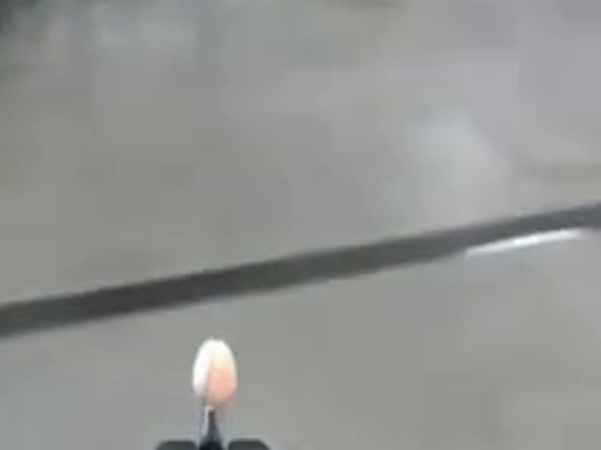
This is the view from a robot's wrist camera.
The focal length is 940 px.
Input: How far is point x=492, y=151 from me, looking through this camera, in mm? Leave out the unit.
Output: 2008
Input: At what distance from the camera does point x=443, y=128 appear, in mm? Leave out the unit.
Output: 2066
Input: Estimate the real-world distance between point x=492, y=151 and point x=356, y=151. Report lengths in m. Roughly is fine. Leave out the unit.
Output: 0.27
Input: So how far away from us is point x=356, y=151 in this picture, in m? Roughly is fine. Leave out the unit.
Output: 1.97
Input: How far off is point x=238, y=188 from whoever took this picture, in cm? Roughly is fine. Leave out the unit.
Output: 183
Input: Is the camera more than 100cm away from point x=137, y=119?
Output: Yep
